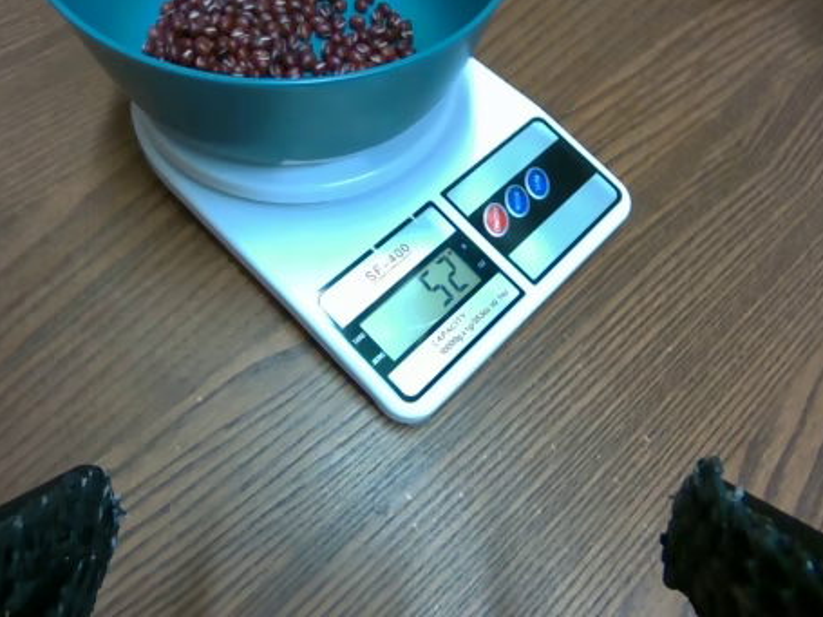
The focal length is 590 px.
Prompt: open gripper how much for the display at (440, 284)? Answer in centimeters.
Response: 2.1 cm

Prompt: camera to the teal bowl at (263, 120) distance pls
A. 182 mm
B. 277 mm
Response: A

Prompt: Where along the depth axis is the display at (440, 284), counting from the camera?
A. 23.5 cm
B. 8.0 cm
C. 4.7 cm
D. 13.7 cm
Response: A

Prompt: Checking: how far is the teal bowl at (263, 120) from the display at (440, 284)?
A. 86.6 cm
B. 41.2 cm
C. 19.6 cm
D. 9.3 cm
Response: D

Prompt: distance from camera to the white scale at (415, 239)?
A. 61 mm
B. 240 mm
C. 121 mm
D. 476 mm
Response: B

